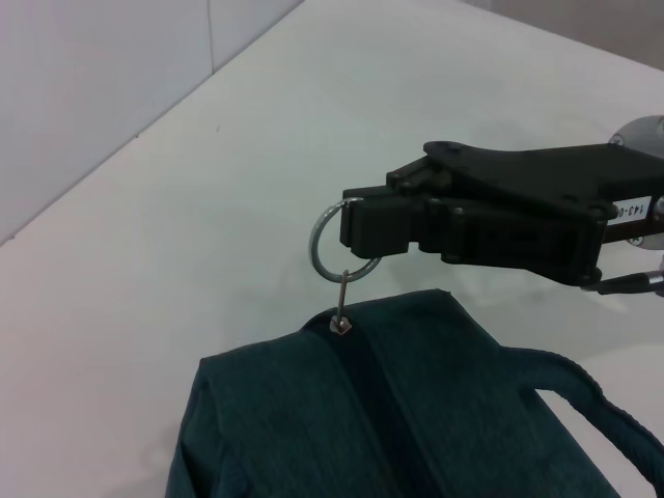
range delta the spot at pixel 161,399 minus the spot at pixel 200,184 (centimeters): -11.6
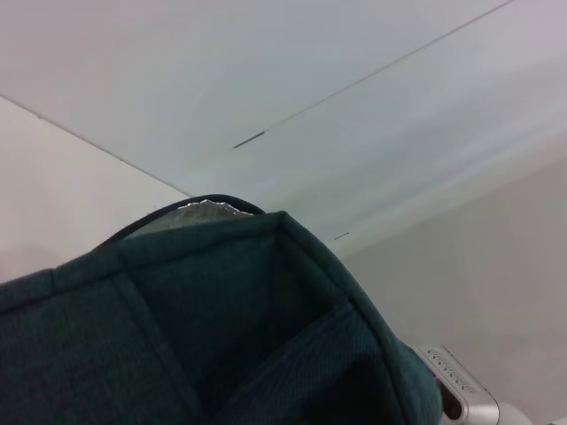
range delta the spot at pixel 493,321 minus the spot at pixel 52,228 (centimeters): 105.0
